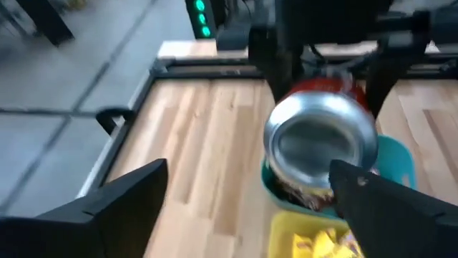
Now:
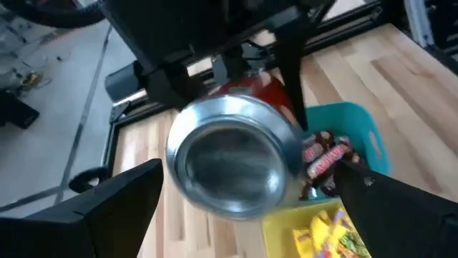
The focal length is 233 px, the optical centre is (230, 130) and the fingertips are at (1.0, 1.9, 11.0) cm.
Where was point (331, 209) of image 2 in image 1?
[340, 230]
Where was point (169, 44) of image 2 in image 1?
[317, 33]
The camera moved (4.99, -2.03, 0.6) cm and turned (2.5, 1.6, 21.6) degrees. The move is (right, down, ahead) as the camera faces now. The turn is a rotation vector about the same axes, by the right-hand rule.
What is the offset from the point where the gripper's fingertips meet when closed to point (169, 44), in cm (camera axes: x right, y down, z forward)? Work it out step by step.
Match in image 1: (317, 33)
Lens distortion: small
Corrected for the turn = (317, 33) rotated by (-2.5, -1.6, -21.6) degrees = (270, 22)
Shift in x = 270 − 169 = 101 px
Pixels from centre = 270 − 230 = 40 px
Depth = (focal length × move right − pixels from centre × move ahead) ÷ shift = (233 × 4.99 − 40 × 0.6) ÷ 101 = (1162.67 − 24) ÷ 101 = 1138.67 ÷ 101 = 11.3 cm
Right of the camera = (x − centre x) × depth ÷ focal length = (169 − 230) × 11.3 ÷ 233 = -3.0 cm
Down from the camera = (y − centre y) × depth ÷ focal length = (44 − 130) × 11.3 ÷ 233 = -4.2 cm
From the fingertips = (right, down, depth) − fingertips = (-3.0, -4.2, 11.3) − (1.0, 1.9, 11.0) = (-4.0, -6.1, 0.3) cm
Between the fingers? no
